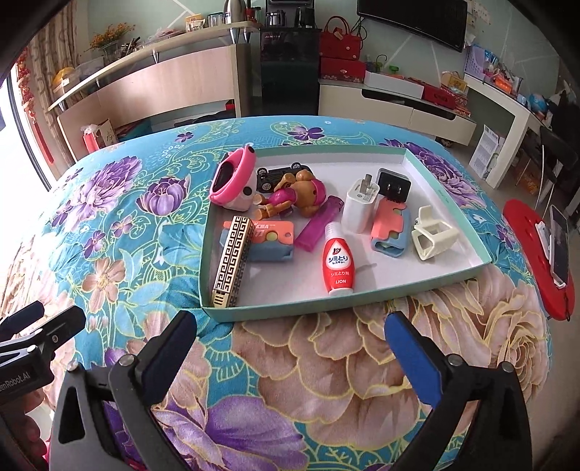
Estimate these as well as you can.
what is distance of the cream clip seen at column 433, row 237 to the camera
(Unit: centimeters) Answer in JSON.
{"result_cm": 18.4}
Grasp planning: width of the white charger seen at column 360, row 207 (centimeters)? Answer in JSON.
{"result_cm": 2.9}
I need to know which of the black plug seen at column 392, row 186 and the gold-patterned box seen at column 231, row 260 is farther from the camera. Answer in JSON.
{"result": "black plug"}
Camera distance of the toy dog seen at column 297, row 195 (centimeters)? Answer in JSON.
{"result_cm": 22.0}
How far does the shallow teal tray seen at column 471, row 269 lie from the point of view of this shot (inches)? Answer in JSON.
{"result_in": 6.5}
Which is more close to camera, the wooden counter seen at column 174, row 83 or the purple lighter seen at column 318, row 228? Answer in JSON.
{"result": "purple lighter"}
